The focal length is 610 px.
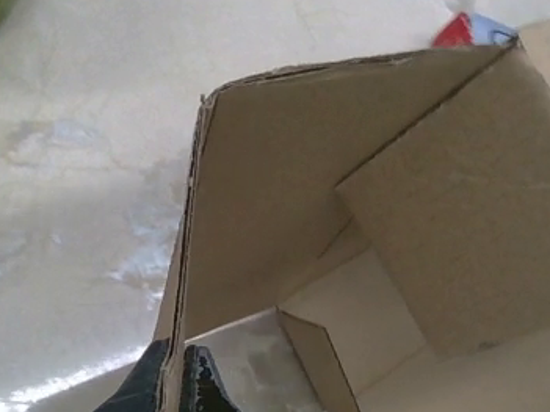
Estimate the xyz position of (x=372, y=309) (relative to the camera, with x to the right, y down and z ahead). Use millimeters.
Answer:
(50, 54, 320)

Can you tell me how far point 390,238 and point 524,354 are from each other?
21.1 cm

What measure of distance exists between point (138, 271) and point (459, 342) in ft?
0.517

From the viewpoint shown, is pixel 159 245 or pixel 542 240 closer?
pixel 542 240

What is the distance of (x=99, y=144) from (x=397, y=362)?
0.187 metres

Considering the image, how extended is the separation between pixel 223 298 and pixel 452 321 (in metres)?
0.100

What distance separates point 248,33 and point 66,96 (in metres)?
0.126

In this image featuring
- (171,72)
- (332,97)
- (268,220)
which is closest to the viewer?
(332,97)

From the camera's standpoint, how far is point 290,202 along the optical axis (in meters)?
0.183

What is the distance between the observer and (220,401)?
10.2 centimetres

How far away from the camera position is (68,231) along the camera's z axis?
274mm

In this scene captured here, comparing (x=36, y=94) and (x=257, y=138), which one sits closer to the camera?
(x=257, y=138)

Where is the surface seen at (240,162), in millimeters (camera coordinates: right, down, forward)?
(-8, -10, 143)

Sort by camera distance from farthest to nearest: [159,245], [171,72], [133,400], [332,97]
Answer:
[171,72]
[159,245]
[332,97]
[133,400]

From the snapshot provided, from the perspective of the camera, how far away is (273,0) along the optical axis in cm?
40.3

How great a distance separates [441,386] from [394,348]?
1.23 inches

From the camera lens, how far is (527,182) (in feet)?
0.466

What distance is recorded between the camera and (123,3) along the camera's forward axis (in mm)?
348

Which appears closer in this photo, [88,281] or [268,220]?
[268,220]

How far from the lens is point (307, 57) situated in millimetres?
394

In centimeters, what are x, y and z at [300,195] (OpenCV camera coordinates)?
(0.7, -0.3, 18.0)

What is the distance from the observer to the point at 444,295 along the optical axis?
17.1 centimetres

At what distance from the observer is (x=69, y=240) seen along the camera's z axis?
0.272 m
